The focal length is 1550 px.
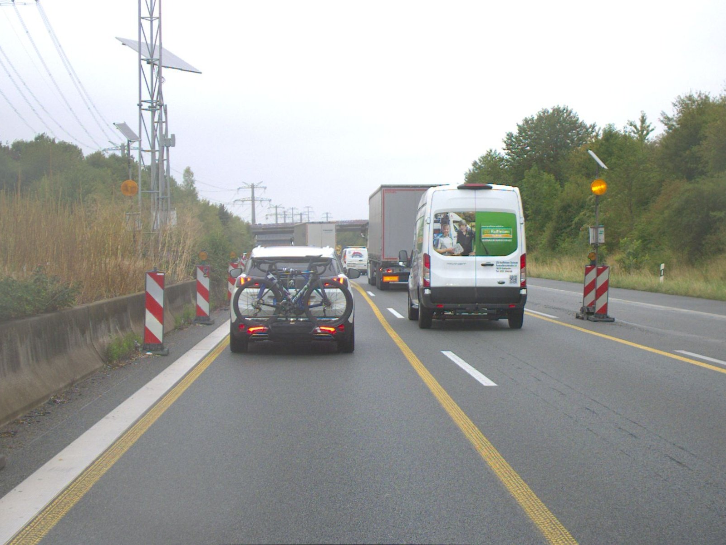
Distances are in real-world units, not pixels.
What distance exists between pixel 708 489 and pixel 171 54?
95.9 feet

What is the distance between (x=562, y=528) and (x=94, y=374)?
9773 mm

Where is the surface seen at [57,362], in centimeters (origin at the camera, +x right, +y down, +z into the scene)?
(-316, 93, 1603)

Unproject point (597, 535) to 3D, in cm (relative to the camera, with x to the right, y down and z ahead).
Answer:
(127, 141, 843)

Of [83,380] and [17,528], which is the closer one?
[17,528]

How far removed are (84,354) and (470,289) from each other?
12337mm

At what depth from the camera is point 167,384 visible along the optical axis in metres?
17.3

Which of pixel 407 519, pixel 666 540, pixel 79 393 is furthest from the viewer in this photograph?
pixel 79 393

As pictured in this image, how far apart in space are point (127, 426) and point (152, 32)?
1012 inches

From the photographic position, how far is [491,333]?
1111 inches

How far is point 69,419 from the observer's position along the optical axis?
45.2 ft

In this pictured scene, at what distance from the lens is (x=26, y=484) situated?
995 centimetres

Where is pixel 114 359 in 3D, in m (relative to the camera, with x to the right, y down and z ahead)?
(-3.08, 1.06, 19.23)

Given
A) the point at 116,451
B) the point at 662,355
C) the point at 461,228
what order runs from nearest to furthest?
the point at 116,451, the point at 662,355, the point at 461,228

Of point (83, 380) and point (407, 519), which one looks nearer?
point (407, 519)

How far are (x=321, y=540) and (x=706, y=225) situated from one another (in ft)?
202

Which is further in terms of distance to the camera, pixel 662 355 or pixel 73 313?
pixel 662 355

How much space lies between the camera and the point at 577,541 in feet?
27.0

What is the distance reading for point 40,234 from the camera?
18.8 metres

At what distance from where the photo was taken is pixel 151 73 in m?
37.8

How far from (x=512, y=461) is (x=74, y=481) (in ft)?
10.5

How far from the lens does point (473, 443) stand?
12221 millimetres

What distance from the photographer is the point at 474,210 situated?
28.9 metres
